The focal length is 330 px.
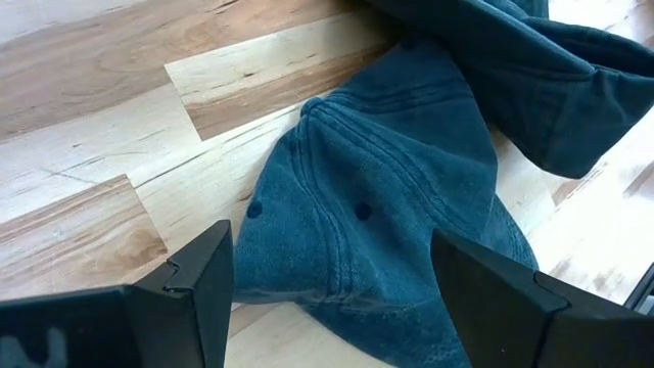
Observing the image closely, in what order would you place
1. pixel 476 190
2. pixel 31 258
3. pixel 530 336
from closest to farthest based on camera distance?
pixel 530 336, pixel 31 258, pixel 476 190

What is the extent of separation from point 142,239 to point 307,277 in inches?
3.38

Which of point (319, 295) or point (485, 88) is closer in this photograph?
point (319, 295)

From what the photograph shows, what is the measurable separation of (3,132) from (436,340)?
0.845 ft

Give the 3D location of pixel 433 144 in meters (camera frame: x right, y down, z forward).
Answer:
(0.058, -0.024, 0.183)

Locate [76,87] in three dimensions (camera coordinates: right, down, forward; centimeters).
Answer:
(-12.1, -4.8, 15.6)

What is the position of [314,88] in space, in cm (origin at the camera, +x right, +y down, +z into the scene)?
(-1.0, -6.4, 21.3)

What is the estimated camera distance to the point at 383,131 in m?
0.179

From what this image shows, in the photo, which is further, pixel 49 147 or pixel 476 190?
pixel 476 190

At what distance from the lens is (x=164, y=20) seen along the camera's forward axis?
0.577 ft

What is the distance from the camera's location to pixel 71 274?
0.150m

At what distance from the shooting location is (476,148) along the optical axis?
0.184m

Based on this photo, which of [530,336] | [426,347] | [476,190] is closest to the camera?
[530,336]

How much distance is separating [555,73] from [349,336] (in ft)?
0.606

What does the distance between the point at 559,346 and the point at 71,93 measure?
203mm

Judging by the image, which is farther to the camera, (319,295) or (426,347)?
(426,347)

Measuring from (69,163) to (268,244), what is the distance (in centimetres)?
10.1

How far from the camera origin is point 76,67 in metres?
0.157

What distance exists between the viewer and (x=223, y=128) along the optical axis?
18.5 cm

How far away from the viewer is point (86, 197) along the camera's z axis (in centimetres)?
15.5

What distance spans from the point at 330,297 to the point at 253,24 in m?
0.163

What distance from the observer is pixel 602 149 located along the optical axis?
0.603 ft

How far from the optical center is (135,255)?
0.162m
